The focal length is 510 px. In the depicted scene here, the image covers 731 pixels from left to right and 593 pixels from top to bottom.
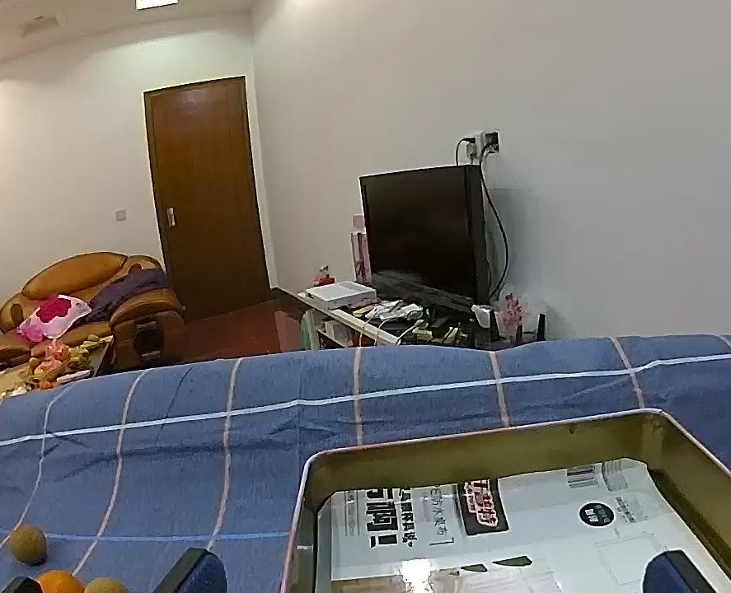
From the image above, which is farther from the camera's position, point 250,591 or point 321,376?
point 321,376

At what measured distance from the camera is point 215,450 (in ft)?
1.03

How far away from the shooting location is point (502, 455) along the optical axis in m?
0.26

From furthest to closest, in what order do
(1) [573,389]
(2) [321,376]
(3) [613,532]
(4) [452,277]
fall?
(4) [452,277], (2) [321,376], (1) [573,389], (3) [613,532]

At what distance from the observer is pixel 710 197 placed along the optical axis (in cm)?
93.2

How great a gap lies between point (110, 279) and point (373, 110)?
2455mm

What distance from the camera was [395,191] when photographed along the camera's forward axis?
1942mm

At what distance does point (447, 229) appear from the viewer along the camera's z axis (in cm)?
167.5

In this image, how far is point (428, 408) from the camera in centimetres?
30.5

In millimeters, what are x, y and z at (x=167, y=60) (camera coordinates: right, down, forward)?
(-1770, -2162, 3920)

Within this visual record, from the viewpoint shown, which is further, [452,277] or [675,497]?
[452,277]

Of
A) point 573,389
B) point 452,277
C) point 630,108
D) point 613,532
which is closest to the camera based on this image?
point 613,532

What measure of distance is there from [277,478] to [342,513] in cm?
5.8

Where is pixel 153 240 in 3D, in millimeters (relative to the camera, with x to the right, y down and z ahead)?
(-1806, -542, 4077)

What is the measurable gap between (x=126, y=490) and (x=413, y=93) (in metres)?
2.01

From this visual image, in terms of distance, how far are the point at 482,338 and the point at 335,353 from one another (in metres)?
1.12

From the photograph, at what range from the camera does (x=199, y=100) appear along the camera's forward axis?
4.10m

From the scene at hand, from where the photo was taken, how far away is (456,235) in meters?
1.64

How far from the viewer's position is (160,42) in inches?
151.80

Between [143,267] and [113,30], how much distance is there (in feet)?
7.33

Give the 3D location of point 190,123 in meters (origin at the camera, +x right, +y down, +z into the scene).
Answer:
(-1.537, -1.571, 4.102)

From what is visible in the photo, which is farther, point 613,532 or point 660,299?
point 660,299

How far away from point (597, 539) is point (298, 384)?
0.21 m
